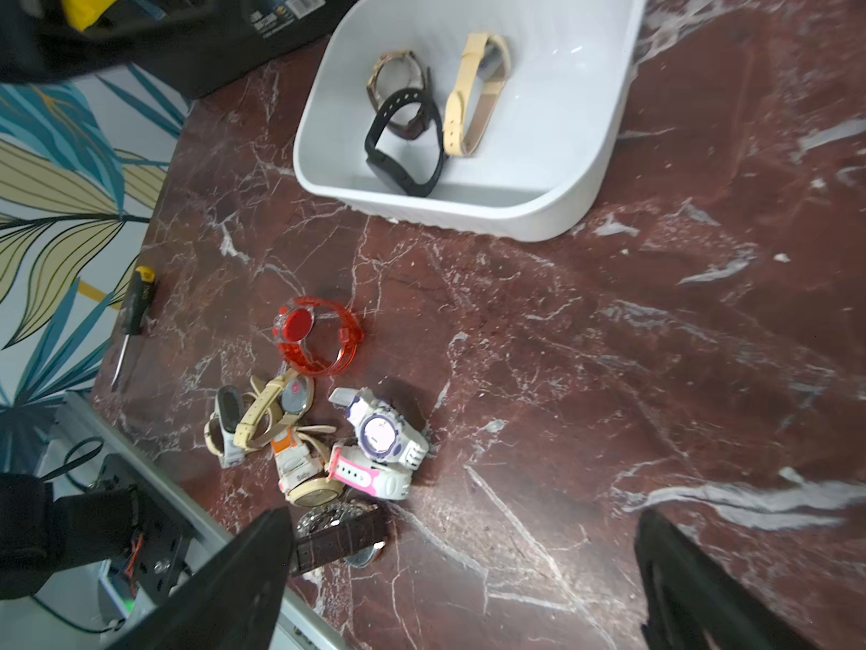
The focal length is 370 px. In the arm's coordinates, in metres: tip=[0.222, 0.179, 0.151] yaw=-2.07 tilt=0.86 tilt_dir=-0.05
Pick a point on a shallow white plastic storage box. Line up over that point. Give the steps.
Shallow white plastic storage box: at (521, 190)
Spot straight below the gripper: (565, 477)
Error right in the image ≈ -0.015 m
Error up in the image ≈ 0.181 m
Image right, in the arm's axes = (cos(yaw), sin(yaw)) = (cos(-2.07), sin(-2.07)) = (-0.479, -0.878)
Image up, in the arm's axes = (-sin(yaw), cos(yaw)) = (0.878, -0.479)
Move = error right * image right + error up * image up = -0.015 * (-0.479, -0.878) + 0.181 * (0.878, -0.479) = (0.166, -0.074) m
Goal = tip + move = (0.222, 0.179) + (0.166, -0.074) = (0.388, 0.105) m
Distance to move = sqrt(0.166^2 + (-0.074)^2) = 0.182 m
Lined up before the move (within 0.02 m)? 0.182 >= 0.02, so no
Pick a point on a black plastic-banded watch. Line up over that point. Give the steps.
Black plastic-banded watch: at (384, 166)
Spot straight below the gripper: (565, 477)
Error right in the image ≈ -0.108 m
Error up in the image ≈ 0.202 m
Image right, in the arm's axes = (cos(yaw), sin(yaw)) = (cos(-2.07), sin(-2.07)) = (-0.479, -0.878)
Image up, in the arm's axes = (-sin(yaw), cos(yaw)) = (0.878, -0.479)
Move = error right * image right + error up * image up = -0.108 * (-0.479, -0.878) + 0.202 * (0.878, -0.479) = (0.229, -0.002) m
Goal = tip + move = (0.222, 0.179) + (0.229, -0.002) = (0.451, 0.177) m
Distance to move = sqrt(0.229^2 + (-0.002)^2) = 0.229 m
Lined up before the move (within 0.02 m)? 0.229 >= 0.02, so no
